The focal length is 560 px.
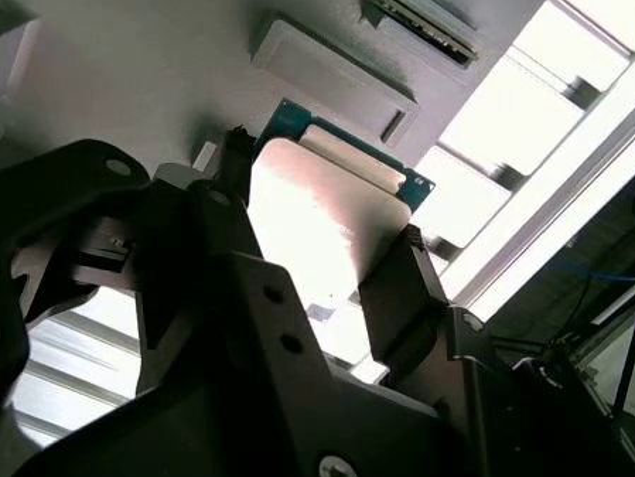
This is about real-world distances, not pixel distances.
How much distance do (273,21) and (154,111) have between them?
0.179ft

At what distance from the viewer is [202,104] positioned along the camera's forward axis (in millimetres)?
197

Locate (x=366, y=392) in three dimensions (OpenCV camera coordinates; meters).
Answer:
(0.008, 0.024, 0.088)

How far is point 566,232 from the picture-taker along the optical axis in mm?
243

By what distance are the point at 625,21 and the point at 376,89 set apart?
3.56 inches

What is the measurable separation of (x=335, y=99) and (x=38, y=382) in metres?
0.21

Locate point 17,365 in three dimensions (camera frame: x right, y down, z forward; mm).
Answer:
(-35, 15, 62)

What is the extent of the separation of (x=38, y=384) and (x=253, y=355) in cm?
24.4

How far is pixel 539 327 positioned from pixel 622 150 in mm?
1225

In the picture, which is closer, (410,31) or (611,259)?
(410,31)

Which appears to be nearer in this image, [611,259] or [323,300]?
[323,300]

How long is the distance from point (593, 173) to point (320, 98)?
11.6 cm

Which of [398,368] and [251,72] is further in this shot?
[251,72]

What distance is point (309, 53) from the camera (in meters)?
0.18

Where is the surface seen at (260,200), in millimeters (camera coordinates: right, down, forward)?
(-14, -9, 138)

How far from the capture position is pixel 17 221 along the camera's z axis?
82mm

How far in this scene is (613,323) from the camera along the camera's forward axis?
3.753 ft

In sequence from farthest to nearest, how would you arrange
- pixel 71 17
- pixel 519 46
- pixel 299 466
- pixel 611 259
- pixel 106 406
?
pixel 611 259, pixel 106 406, pixel 519 46, pixel 71 17, pixel 299 466

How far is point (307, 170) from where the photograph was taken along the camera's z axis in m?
0.14

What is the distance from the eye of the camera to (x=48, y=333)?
0.26 meters

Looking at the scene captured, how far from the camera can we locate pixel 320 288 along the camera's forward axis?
15.5 centimetres

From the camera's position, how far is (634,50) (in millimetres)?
206

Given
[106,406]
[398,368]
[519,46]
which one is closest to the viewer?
[398,368]
